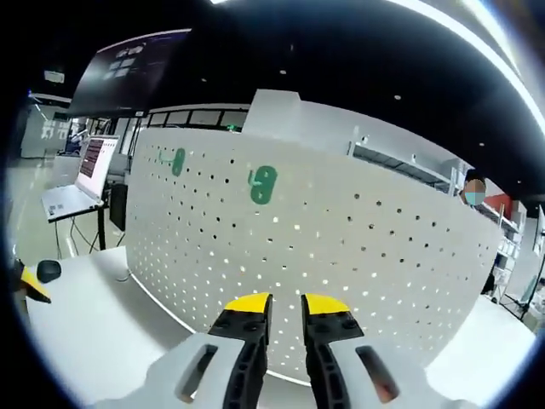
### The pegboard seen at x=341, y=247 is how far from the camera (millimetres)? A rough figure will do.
186mm

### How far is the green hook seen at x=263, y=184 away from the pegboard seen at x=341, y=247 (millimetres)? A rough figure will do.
112mm

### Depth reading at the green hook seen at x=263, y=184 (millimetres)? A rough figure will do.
205mm

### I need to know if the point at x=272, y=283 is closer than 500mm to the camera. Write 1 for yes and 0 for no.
1

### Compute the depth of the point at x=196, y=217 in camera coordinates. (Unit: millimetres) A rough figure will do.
238mm

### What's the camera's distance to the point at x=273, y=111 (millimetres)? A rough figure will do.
2641mm

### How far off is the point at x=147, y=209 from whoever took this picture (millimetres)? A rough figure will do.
277mm

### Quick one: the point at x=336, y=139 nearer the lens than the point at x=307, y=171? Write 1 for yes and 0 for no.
0

